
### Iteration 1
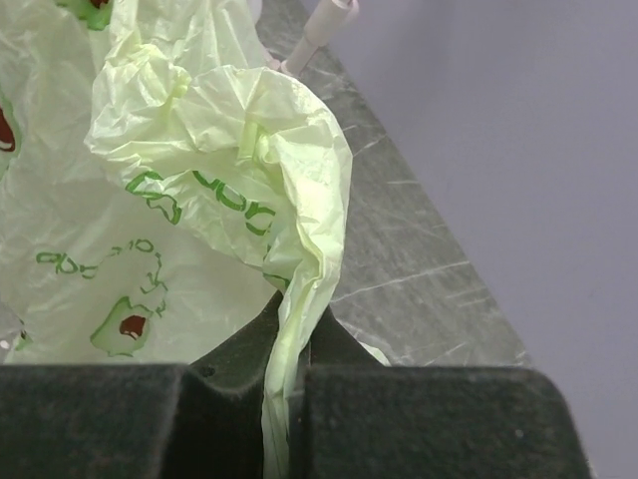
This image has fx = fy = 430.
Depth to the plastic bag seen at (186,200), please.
roughly 12cm

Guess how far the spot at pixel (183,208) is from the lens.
roughly 12cm

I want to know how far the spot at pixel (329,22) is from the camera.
roughly 50cm

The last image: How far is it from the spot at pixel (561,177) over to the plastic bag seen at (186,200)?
roughly 54cm

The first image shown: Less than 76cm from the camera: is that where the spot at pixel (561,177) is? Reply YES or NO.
YES


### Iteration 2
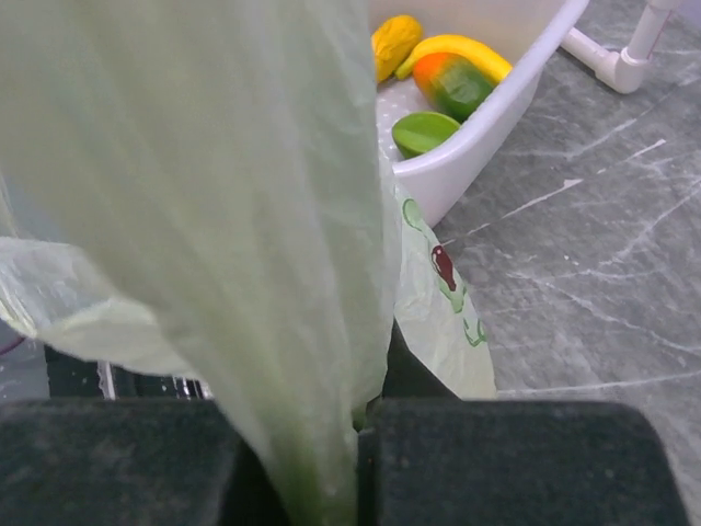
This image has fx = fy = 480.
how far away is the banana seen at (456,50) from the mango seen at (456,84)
roughly 6cm

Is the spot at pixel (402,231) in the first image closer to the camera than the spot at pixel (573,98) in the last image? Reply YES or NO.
NO

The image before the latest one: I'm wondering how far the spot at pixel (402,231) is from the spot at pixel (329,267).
roughly 55cm

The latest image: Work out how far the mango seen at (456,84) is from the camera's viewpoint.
roughly 51cm

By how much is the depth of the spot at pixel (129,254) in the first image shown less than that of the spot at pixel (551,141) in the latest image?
32cm

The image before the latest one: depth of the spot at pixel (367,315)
roughly 55cm

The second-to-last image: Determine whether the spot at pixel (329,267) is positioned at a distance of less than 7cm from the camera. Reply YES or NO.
NO

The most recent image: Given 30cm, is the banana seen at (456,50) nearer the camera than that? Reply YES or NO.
NO

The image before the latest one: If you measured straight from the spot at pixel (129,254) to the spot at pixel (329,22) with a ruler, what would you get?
roughly 42cm

